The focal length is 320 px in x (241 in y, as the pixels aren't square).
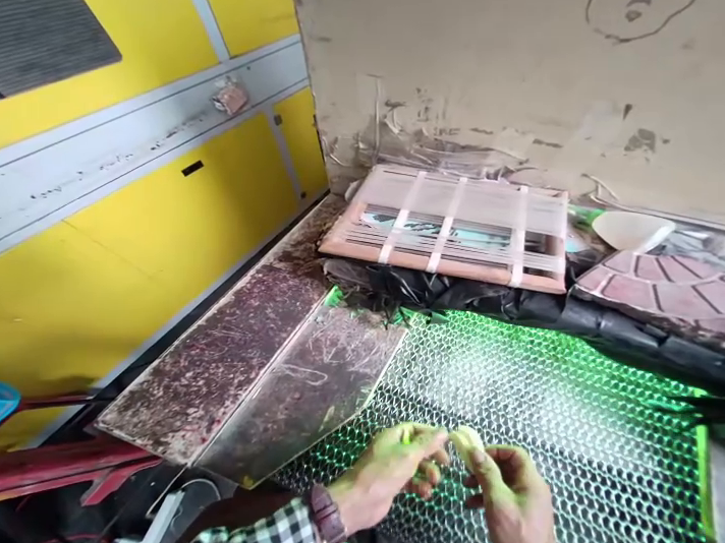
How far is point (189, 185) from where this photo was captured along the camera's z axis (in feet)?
3.534

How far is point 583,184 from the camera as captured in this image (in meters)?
0.451

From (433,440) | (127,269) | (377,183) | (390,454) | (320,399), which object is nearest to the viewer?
(390,454)

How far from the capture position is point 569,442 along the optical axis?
0.405 m

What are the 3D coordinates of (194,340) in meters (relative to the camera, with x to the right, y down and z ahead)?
(-0.246, 0.137, 0.491)

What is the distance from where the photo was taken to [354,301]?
49.3cm

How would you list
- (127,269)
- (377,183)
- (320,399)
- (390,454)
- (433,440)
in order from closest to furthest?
(390,454) → (433,440) → (320,399) → (377,183) → (127,269)

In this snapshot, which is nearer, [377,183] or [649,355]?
[649,355]

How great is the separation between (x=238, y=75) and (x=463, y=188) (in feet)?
3.272

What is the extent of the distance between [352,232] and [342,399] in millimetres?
303

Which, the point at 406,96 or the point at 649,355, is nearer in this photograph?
the point at 649,355

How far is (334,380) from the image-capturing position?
1.496 ft

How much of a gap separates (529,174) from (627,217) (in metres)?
0.156

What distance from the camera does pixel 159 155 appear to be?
92.9cm

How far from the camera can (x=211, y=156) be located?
43.09 inches

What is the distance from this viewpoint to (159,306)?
50.00 inches

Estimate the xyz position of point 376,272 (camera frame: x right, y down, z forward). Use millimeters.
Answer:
(21, 3, 421)

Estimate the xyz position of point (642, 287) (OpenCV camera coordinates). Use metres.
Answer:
(0.325, 0.025, 0.348)

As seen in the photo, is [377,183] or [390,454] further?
[377,183]

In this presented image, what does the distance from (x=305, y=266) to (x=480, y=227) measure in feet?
1.012

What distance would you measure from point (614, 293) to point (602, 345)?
9.0 cm

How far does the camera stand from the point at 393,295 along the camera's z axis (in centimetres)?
43.4

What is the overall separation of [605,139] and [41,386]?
5.000 feet
